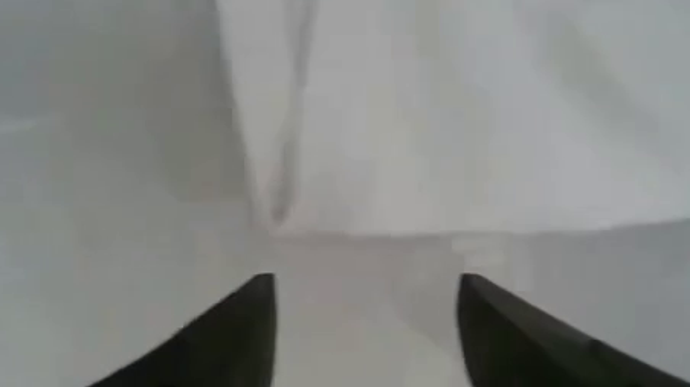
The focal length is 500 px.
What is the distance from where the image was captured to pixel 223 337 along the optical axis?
71 millimetres

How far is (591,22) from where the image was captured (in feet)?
0.525

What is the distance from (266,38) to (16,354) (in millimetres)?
144

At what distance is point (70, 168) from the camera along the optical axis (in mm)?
155

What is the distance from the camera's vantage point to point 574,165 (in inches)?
6.78

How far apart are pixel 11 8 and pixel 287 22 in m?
0.081

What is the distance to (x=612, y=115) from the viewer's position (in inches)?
6.64

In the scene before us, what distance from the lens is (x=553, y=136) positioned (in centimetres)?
16.9

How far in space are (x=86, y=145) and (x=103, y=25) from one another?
3.8 cm

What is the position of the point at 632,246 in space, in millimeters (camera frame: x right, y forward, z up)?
(105, 183, -19)

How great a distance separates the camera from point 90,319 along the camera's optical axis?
17.0 centimetres

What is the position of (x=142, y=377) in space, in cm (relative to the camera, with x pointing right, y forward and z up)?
(-2.5, 5.9, -2.3)

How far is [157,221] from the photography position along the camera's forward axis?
163 millimetres

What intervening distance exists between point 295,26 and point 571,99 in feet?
0.305

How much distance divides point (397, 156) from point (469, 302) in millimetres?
76

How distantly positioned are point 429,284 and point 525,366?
0.339 feet

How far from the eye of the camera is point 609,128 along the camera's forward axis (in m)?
0.170

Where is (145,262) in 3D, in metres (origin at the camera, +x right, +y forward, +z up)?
(-0.069, 0.166, -0.024)
